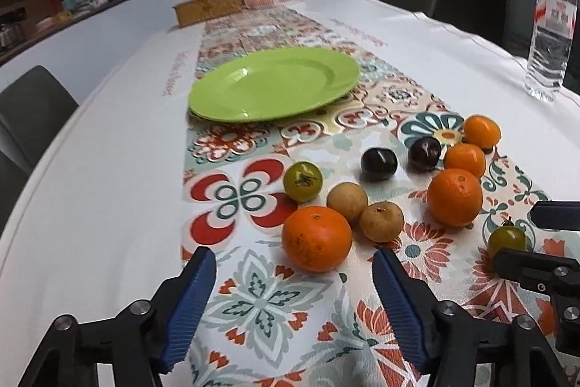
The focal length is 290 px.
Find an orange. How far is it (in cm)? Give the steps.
Pixel: (316, 236)
Endpoints: (283, 225), (348, 251)
Apparent size = √((348 - 283)² + (251 - 225)²) = 70 px
True size ≈ 3.9 cm
Distance = focal length · true size / apparent size = 290 · 3.9 / 70 = 16.2 cm
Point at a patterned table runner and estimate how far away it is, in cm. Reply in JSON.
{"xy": [303, 377], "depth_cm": 12.1}
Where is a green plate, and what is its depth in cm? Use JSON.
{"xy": [282, 82], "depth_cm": 36.1}
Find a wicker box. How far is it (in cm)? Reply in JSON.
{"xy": [220, 4], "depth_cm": 90.6}
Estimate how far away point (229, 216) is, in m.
0.211
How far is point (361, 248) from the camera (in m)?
0.174
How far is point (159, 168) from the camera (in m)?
0.269
